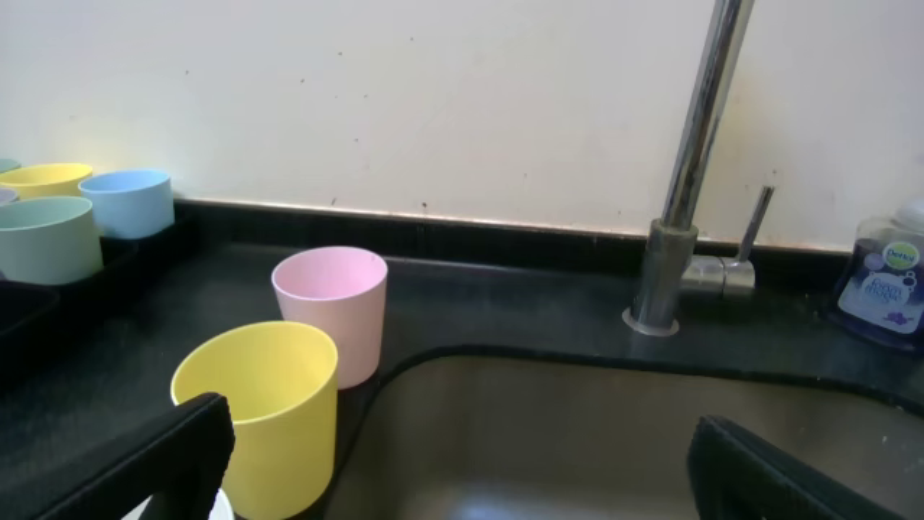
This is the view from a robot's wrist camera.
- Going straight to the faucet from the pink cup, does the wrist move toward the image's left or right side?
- right
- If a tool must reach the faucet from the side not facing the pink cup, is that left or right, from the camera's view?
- right
